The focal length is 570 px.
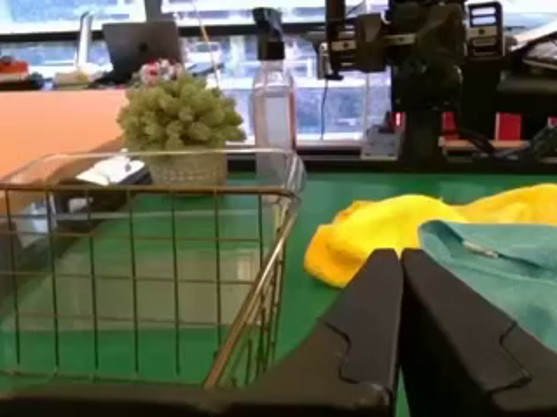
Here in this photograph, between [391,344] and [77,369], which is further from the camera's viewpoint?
[77,369]

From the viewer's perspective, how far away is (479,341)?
0.221ft

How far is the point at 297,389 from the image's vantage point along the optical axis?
0.06m

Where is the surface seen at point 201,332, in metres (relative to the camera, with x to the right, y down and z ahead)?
(-0.056, 0.092, 0.432)

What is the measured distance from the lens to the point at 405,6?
0.56 m

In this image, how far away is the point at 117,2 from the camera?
3532 mm

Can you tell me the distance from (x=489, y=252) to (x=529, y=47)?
79.0 centimetres

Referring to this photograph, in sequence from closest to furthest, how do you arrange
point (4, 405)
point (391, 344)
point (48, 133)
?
point (4, 405), point (391, 344), point (48, 133)

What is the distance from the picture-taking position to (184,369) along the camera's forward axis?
1.294 ft

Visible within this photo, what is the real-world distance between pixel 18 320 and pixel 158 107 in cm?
29.9

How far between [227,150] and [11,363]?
1.160ft

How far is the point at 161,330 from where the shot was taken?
44.0cm

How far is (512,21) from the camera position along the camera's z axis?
1.15 m

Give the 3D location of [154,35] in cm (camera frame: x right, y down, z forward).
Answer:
(-52.8, -74.6, 245.4)

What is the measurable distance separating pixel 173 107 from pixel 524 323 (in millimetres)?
464

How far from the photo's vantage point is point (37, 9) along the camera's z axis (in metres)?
3.62

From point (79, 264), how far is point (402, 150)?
16.95 inches

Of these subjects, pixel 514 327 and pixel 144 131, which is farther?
pixel 144 131

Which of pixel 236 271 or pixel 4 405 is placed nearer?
pixel 4 405

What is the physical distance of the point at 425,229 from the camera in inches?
17.73

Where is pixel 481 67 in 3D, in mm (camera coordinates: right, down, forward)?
(378, -263, 1012)

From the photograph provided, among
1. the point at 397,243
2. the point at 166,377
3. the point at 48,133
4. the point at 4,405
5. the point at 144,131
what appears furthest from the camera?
the point at 48,133

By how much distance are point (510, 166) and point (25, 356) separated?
59.0cm
